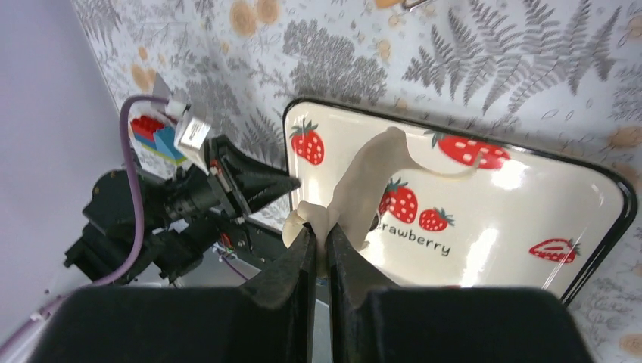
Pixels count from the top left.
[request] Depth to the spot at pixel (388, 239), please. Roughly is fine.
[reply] 0.44 m.
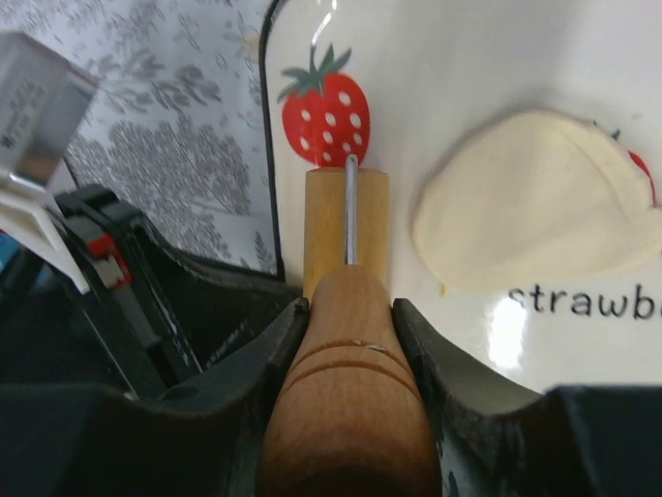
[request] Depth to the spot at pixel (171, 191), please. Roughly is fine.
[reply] 0.29 m.
